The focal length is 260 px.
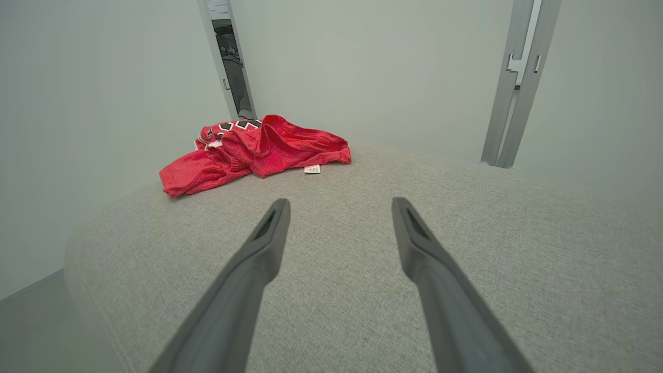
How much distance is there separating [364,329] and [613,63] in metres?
0.663

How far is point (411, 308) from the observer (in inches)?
8.12

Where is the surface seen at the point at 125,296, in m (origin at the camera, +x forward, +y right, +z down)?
(0.272, -0.226, 0.121)

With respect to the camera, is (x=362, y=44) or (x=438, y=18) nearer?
(x=438, y=18)

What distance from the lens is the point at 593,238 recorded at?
0.809 feet

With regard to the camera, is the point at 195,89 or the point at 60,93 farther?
the point at 195,89

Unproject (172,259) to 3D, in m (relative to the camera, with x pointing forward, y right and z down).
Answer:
(0.296, -0.187, 0.087)

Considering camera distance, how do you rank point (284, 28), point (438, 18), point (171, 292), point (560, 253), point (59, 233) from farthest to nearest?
point (284, 28) > point (59, 233) > point (438, 18) > point (171, 292) > point (560, 253)

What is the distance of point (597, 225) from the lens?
0.264 m

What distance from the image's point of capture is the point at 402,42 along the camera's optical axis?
668 millimetres

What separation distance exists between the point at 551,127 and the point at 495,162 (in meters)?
0.142

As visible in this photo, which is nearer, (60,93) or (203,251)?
(203,251)

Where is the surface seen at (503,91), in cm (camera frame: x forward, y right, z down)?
(58.5, 40.0, -21.8)

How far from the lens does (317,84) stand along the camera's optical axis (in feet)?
2.967

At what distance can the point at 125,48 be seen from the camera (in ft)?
2.191

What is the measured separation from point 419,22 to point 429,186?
19.60 inches

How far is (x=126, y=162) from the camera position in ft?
2.458

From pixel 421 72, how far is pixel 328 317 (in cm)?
66.5

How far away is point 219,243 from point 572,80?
71.4 centimetres

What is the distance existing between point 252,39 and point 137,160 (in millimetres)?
620

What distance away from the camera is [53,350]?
0.543m

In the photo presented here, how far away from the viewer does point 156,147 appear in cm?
79.6

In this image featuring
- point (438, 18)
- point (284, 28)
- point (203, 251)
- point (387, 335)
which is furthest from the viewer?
point (284, 28)
